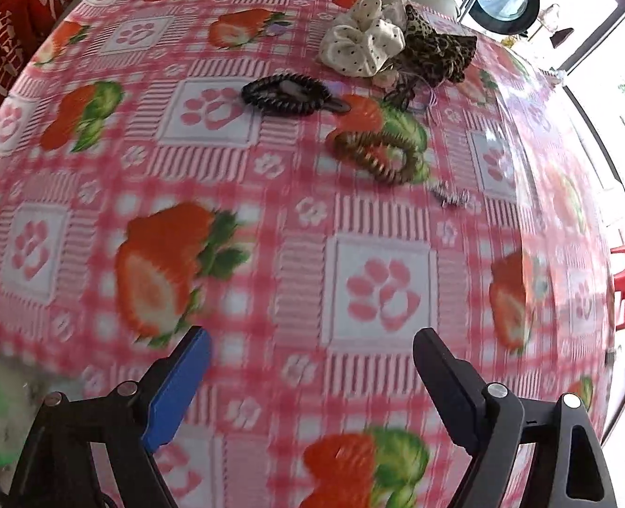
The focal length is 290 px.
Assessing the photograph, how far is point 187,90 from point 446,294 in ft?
0.802

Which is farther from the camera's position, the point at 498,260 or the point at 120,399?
the point at 498,260

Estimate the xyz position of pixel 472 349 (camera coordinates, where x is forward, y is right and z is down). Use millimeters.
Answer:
(171, 111, 67)

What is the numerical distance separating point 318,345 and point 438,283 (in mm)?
89

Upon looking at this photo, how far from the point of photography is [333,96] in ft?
0.666

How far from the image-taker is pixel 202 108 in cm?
18.3

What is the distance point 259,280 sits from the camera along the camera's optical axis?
6.30 inches

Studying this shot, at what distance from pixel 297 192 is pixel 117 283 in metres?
0.125

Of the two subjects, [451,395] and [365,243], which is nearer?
[451,395]

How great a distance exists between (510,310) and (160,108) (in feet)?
1.016

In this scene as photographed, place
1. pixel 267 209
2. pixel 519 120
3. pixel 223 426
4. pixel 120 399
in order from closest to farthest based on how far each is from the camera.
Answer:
pixel 120 399 → pixel 223 426 → pixel 267 209 → pixel 519 120

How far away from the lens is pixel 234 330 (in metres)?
0.151

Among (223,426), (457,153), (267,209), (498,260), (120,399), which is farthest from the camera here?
(457,153)

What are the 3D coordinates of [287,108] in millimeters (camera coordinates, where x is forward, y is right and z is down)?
(186, -18, -103)

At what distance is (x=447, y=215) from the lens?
0.194 m

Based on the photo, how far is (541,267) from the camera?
20.1cm

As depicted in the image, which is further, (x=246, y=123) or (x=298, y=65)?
(x=298, y=65)

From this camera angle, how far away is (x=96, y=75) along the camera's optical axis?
0.585ft

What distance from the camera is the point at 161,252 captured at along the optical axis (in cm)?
15.4

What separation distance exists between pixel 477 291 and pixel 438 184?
8.4 cm

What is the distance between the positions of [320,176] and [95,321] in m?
0.171

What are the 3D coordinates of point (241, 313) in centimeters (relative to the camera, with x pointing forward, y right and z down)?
(15.4, -3.9, 3.3)

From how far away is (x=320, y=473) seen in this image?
136 millimetres
